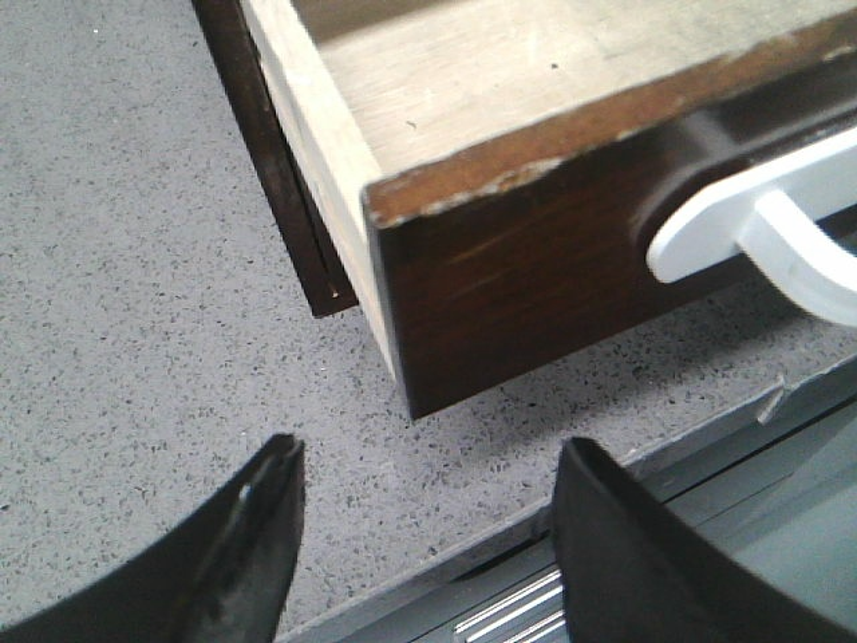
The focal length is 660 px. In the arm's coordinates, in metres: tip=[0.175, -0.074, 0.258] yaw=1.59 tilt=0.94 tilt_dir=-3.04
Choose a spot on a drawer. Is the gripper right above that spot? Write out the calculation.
Drawer: at (522, 256)
Spot straight below the gripper: (459, 611)
Error right in the image ≈ 0.019 m
Error up in the image ≈ 0.035 m
Image right, in the arm's axes = (cos(yaw), sin(yaw)) = (cos(1.59), sin(1.59)) = (-0.019, 1.000)
Image up, in the arm's axes = (-sin(yaw), cos(yaw)) = (-1.000, -0.019)
Move = error right × image right + error up × image up = 0.019 × (-0.019, 1.000) + 0.035 × (-1.000, -0.019) = (-0.035, 0.018) m
New position = tip + move = (0.175, -0.074) + (-0.035, 0.018) = (0.140, -0.056) m
Distance to move = √((-0.035)² + 0.018²) = 0.039 m
Lined up (within 0.02 m)? 0.039 ≥ 0.02, so no
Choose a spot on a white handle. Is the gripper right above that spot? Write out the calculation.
White handle: at (765, 229)
Spot straight below the gripper: (459, 611)
Error right in the image ≈ 0.068 m
Error up in the image ≈ 0.049 m
Image right, in the arm's axes = (cos(yaw), sin(yaw)) = (cos(1.59), sin(1.59)) = (-0.019, 1.000)
Image up, in the arm's axes = (-sin(yaw), cos(yaw)) = (-1.000, -0.019)
Move = error right × image right + error up × image up = 0.068 × (-0.019, 1.000) + 0.049 × (-1.000, -0.019) = (-0.050, 0.067) m
New position = tip + move = (0.175, -0.074) + (-0.050, 0.067) = (0.125, -0.007) m
Distance to move = √((-0.050)² + 0.067²) = 0.084 m
Lined up (within 0.02 m)? 0.084 ≥ 0.02, so no
